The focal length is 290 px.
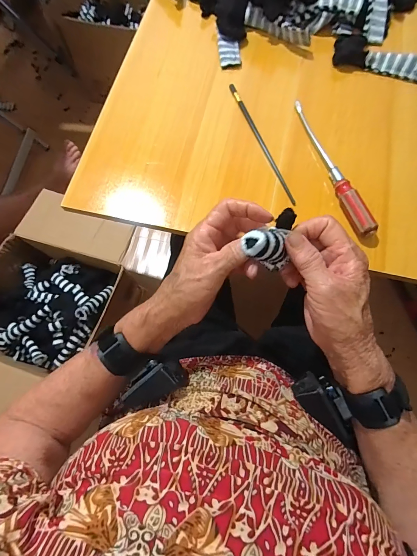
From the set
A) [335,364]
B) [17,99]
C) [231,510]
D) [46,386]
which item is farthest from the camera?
[17,99]

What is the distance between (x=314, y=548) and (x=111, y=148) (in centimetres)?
50.6

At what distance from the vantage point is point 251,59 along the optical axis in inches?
19.81

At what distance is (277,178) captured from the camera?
16.86 inches

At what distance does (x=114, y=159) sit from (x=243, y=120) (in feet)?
0.69

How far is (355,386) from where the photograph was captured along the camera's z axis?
0.857 ft

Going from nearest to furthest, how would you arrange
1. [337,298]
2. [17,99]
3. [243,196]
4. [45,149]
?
1. [337,298]
2. [243,196]
3. [45,149]
4. [17,99]

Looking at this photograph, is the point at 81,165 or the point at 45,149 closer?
the point at 81,165

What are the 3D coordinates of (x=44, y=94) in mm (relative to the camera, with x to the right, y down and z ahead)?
(-678, -757, 1203)

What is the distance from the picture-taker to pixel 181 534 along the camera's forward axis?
7.16 inches

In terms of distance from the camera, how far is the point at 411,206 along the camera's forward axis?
1.328 ft

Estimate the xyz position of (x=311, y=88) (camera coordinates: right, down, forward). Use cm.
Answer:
(16.9, -31.2, 47.8)

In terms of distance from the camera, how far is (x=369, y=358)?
24.9 cm

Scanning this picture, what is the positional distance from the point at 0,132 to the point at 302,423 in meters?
1.49

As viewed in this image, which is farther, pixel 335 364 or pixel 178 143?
pixel 178 143

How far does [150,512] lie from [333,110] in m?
0.55

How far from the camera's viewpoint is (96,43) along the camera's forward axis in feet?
3.20

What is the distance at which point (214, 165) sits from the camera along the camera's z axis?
0.44 meters

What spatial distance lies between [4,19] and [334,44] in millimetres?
1528

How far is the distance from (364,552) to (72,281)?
66.0 centimetres

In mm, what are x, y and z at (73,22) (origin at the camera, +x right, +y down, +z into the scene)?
(-417, -793, 903)

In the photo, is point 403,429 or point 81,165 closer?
point 403,429

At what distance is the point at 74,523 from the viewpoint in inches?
7.19
